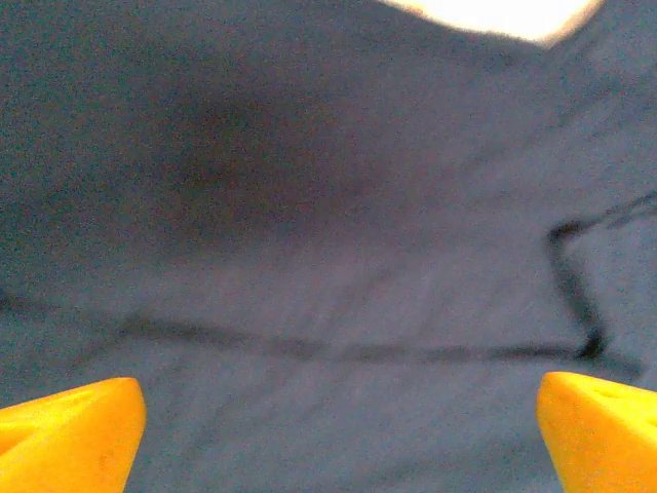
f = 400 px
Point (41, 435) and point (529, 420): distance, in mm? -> about 218 mm
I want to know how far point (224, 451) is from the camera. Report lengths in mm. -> about 176 mm
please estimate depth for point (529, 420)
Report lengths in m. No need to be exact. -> about 0.21 m
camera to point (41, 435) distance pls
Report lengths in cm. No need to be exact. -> about 7 cm
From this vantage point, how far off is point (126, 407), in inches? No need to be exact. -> about 3 in
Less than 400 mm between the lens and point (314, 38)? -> yes
